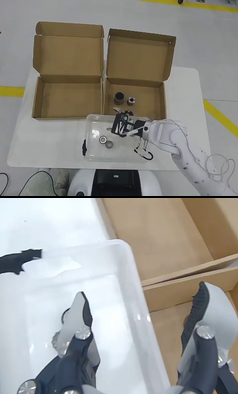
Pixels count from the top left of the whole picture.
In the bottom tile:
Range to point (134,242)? 32.6 centimetres
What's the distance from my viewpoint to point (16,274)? 23.7 centimetres
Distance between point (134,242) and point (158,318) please 16.0 centimetres
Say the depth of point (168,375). 26.7 centimetres
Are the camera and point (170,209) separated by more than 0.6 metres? No
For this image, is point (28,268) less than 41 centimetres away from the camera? Yes
